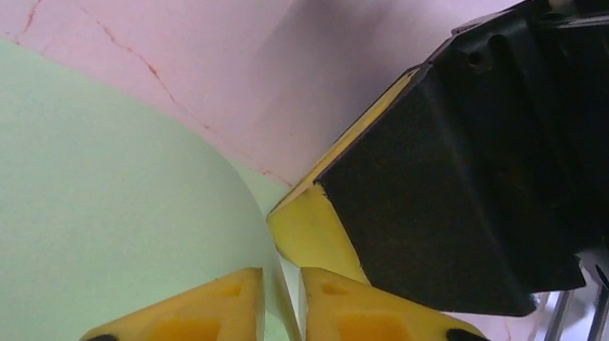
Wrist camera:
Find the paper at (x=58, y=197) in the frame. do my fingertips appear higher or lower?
Lower
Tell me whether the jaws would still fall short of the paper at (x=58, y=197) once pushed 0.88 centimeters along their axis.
Yes
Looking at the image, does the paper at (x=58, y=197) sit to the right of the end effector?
No
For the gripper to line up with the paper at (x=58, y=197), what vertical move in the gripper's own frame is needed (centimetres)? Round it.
1 centimeter up
